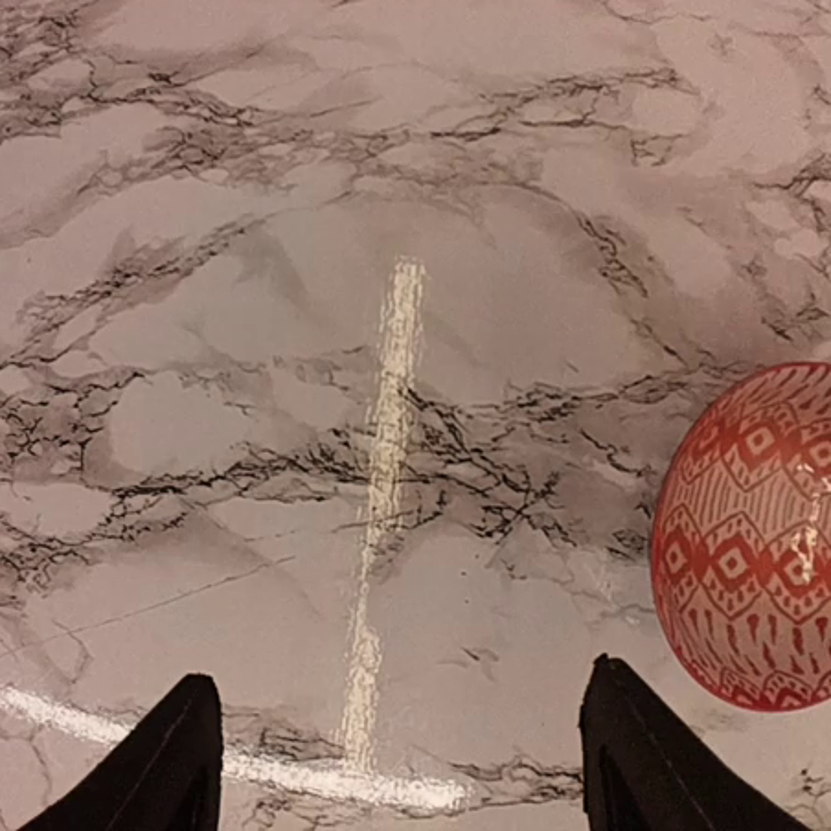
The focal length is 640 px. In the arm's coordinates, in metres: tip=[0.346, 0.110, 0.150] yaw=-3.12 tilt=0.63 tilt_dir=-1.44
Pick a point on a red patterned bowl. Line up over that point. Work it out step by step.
Red patterned bowl: pixel (791, 550)
Spot straight below the gripper: (423, 584)
Error right in the image ≈ 0.149 m
Error up in the image ≈ 0.005 m
Image right, in the arm's axes = (cos(yaw), sin(yaw)) = (cos(-3.12), sin(-3.12)) = (-1.000, -0.022)
Image up, in the arm's axes = (-sin(yaw), cos(yaw)) = (0.022, -1.000)
Move = error right * image right + error up * image up = 0.149 * (-1.000, -0.022) + 0.005 * (0.022, -1.000) = (-0.149, -0.008) m
Goal = tip + move = (0.346, 0.110) + (-0.149, -0.008) = (0.197, 0.102) m
Length of the move = sqrt((-0.149)^2 + (-0.008)^2) = 0.149 m
Already lined up (within 0.02 m)? 0.149 >= 0.02, so no
